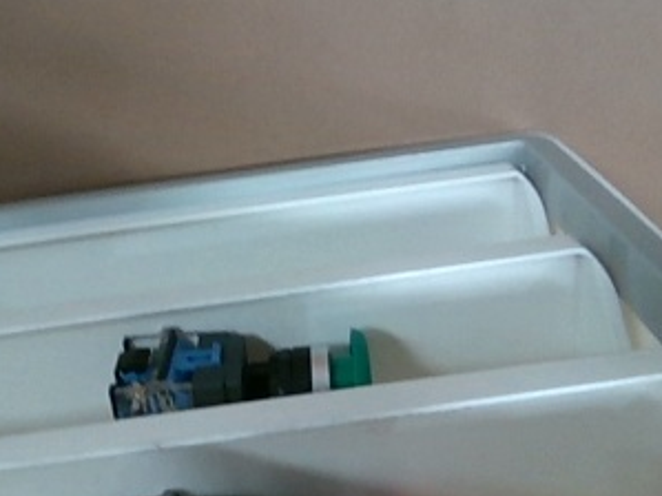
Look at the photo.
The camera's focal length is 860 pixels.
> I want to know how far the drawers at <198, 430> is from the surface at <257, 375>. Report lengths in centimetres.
Close to 5.2 cm.
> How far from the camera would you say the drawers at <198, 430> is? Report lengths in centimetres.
Somewhere near 20.6 cm.
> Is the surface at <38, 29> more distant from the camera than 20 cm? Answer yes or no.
yes
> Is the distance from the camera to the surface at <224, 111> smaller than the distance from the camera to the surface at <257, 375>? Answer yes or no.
no
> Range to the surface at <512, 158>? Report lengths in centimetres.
33.5 cm.
